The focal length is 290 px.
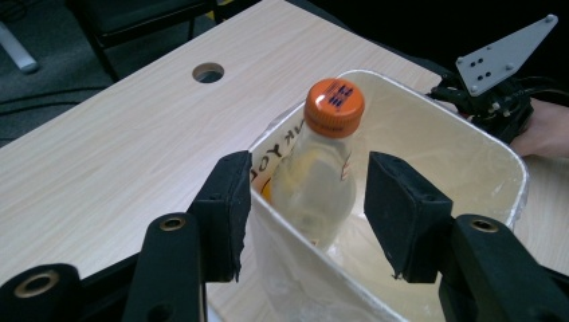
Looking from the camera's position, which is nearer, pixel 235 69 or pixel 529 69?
pixel 235 69

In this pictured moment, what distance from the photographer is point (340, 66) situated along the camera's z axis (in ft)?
1.561

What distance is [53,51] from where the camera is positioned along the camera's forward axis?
1431 millimetres

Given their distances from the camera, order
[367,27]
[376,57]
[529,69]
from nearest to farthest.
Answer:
[376,57], [529,69], [367,27]

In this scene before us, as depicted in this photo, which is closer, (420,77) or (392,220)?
(392,220)

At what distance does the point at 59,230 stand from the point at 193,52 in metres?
0.320

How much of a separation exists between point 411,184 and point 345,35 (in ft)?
1.664

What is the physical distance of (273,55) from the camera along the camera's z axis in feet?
1.591

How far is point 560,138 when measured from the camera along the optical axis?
30.7 cm

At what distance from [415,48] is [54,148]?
1404 millimetres

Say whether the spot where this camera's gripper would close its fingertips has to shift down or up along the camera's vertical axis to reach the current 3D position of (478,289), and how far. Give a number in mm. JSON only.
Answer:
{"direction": "down", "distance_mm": 18}

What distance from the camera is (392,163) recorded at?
95mm

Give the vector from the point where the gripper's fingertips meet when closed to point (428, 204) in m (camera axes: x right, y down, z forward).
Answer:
(0.025, 0.004, -0.041)

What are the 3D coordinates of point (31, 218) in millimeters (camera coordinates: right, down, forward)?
(-276, 63, 316)

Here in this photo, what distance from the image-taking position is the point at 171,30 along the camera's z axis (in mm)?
1547

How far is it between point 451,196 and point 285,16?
44.4 centimetres

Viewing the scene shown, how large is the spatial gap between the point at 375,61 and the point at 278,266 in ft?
1.347

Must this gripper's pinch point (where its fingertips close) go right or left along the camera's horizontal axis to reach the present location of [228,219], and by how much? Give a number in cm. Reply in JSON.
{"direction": "left", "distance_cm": 2.5}

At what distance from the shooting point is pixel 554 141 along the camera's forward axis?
0.309 meters

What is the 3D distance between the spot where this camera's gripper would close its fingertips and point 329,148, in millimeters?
39

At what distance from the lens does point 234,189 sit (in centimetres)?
8.1

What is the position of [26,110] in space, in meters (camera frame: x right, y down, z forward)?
(-1.084, -0.210, 1.215)

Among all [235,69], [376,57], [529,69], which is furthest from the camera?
[529,69]

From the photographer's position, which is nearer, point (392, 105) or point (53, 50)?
point (392, 105)

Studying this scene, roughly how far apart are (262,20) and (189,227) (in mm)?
545

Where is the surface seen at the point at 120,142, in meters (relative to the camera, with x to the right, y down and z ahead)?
(-0.212, -0.023, 0.376)

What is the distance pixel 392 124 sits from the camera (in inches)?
10.56
